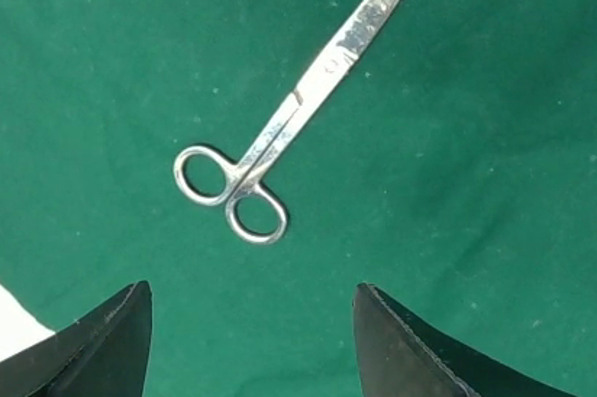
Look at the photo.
After a 50 mm push forward along its pointing axis, is the end effector still shy of the scissors at 292,112? Answer yes or no. Answer: Yes.
Lateral offset direction of the scissors at 292,112 relative to the TCP: left or right? Answer: Right.
